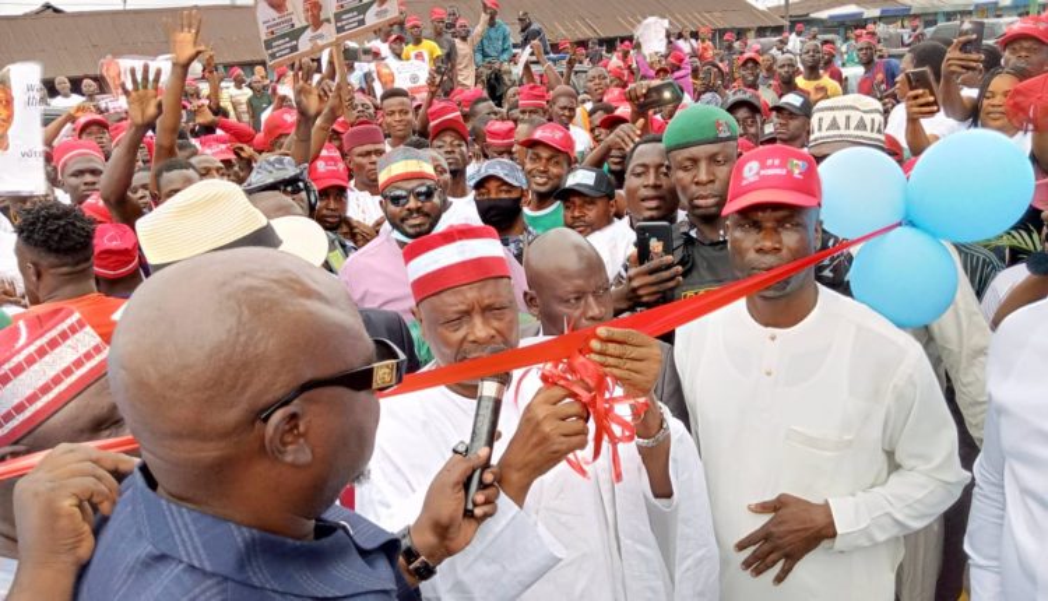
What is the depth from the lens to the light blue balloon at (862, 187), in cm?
294.3
